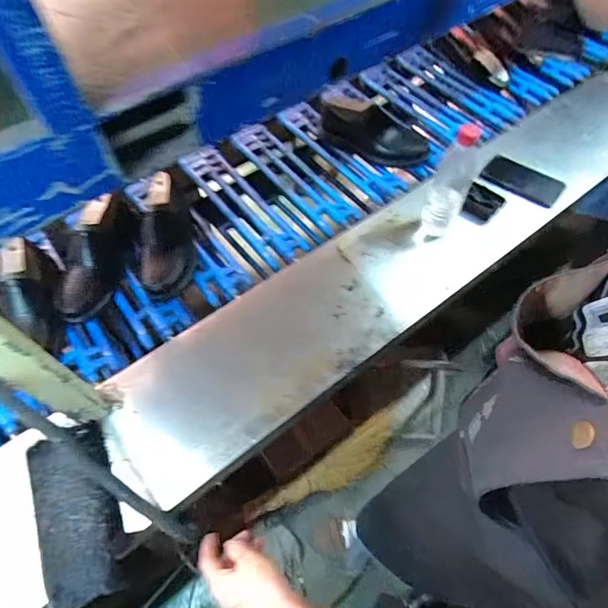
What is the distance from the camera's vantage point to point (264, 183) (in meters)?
1.26

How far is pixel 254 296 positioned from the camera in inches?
29.45

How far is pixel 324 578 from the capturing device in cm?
113.7

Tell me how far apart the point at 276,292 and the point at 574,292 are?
0.51 metres

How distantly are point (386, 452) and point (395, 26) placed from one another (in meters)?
1.05

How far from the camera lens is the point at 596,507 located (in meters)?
0.22

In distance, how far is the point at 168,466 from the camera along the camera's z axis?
602mm

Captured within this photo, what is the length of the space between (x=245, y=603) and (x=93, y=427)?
1.134 ft

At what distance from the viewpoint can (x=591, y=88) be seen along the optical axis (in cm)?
102.4

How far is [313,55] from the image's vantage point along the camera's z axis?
1.555 feet

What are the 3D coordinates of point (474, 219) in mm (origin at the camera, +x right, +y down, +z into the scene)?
(335, -166, 832)

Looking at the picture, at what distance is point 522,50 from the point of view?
1.16 meters

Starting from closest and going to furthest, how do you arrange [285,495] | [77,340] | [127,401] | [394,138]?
[127,401] < [77,340] < [394,138] < [285,495]

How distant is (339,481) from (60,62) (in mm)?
1098

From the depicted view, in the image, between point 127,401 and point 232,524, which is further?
point 232,524

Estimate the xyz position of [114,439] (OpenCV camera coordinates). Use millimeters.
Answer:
(-284, 203, 634)

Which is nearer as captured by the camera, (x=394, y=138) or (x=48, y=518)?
(x=48, y=518)

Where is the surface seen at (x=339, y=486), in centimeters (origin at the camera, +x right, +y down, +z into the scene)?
(9.8, 49.9, 116.0)

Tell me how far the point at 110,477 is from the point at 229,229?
0.74 metres

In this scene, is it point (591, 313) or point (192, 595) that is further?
point (192, 595)

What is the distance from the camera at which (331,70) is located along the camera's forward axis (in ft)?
1.67

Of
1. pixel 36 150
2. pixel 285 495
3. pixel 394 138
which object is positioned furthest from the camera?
pixel 285 495

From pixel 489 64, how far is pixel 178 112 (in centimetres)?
106.2
